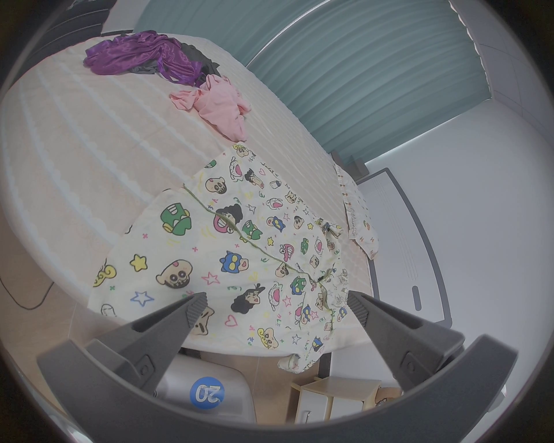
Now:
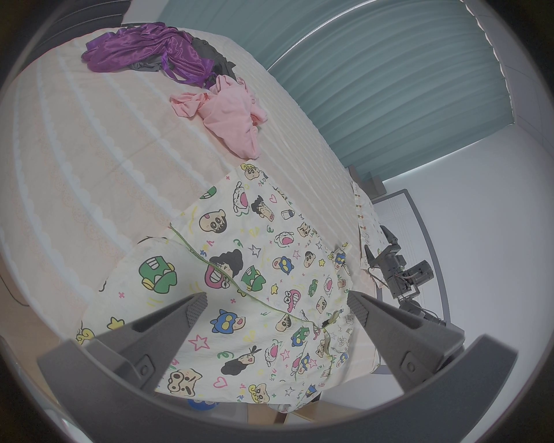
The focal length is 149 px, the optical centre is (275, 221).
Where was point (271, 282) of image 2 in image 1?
[267, 235]
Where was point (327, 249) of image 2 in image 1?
[314, 216]
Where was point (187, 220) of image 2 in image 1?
[196, 182]
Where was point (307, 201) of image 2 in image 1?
[292, 177]
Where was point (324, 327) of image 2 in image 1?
[319, 281]
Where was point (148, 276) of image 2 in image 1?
[168, 221]
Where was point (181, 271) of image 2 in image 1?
[194, 217]
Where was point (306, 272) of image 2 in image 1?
[297, 232]
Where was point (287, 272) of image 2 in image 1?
[280, 229]
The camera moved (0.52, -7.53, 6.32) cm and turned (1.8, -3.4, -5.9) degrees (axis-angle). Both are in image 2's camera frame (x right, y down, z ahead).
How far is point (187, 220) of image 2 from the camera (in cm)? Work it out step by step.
Same point in image 1: (196, 182)
Lens distortion: too large to triangulate
Depth ≈ 19.8 cm
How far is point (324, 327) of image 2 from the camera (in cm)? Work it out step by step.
Same point in image 1: (319, 281)
Lens distortion: too large to triangulate
Depth ≈ 33.1 cm
